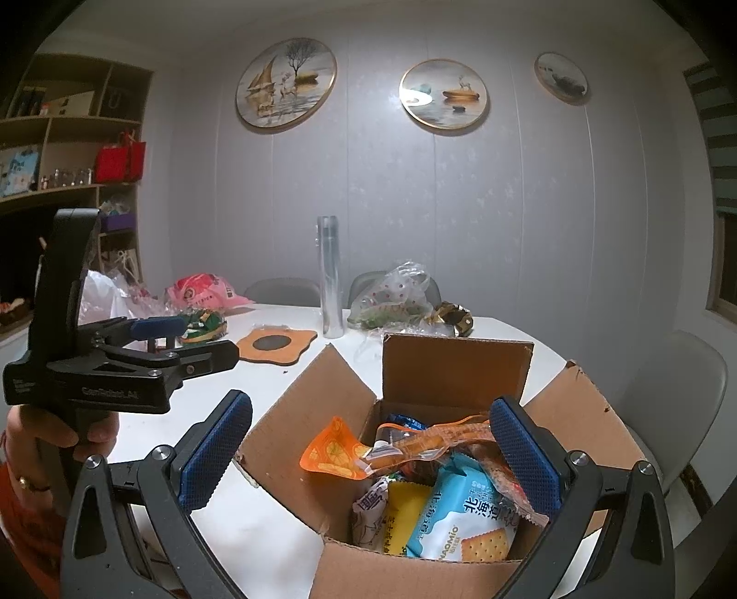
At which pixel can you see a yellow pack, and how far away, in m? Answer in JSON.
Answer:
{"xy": [406, 512], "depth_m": 0.172}

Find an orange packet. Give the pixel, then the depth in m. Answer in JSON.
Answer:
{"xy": [341, 454], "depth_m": 0.176}

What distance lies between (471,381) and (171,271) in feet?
6.369

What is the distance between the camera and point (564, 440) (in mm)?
151

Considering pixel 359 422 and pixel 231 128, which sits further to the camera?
pixel 231 128

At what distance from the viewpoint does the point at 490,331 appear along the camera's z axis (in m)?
0.724

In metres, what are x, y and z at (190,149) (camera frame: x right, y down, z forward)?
(-1.081, -1.003, 1.265)

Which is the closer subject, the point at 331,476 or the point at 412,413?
the point at 331,476

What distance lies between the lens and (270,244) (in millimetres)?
1356

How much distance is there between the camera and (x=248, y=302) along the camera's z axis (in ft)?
2.995

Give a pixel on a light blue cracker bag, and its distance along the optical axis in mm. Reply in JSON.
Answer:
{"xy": [465, 516], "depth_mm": 139}

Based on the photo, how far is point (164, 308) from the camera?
2.391ft

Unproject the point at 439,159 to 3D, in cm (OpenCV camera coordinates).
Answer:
(31.0, -67.0, 107.7)

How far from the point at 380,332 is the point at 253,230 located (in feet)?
3.445

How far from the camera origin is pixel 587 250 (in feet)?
3.354

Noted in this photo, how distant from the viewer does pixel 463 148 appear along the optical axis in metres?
1.035

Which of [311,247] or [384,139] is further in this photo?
[311,247]

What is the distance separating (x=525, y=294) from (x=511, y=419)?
1275 mm

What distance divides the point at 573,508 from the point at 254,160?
1588 millimetres

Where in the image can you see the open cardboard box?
[415,572]

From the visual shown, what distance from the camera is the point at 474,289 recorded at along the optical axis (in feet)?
3.995
